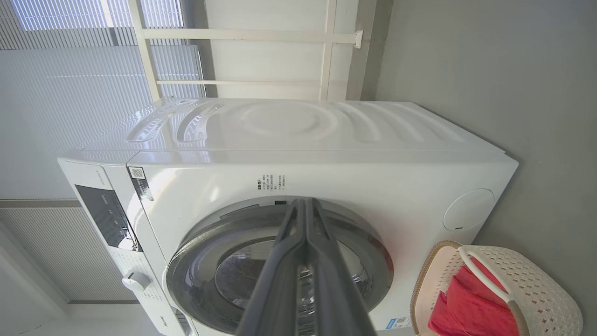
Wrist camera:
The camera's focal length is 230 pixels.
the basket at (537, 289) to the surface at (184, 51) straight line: 1229 millimetres
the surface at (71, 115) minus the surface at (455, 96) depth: 467 millimetres
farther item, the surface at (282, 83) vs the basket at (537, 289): the surface at (282, 83)
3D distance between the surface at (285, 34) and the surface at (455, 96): 693 millimetres
